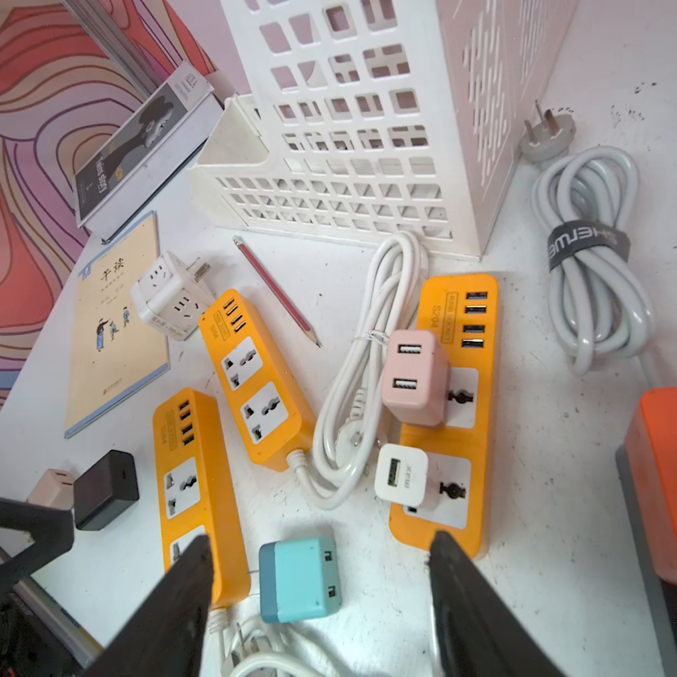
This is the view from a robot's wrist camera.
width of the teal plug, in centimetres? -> That'd be about 5.0 centimeters.
